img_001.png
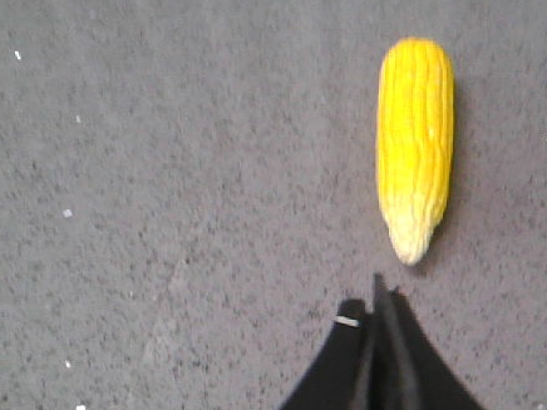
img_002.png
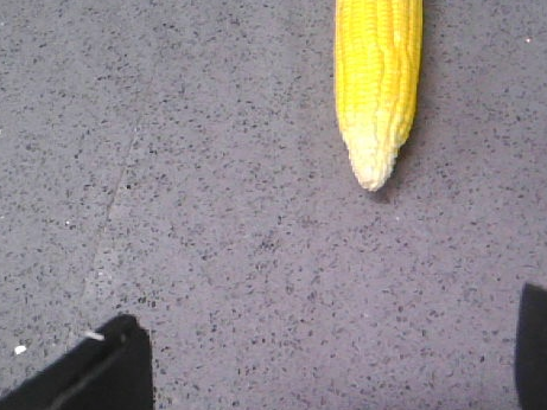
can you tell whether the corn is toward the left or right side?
right
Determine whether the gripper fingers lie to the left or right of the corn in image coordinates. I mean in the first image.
left
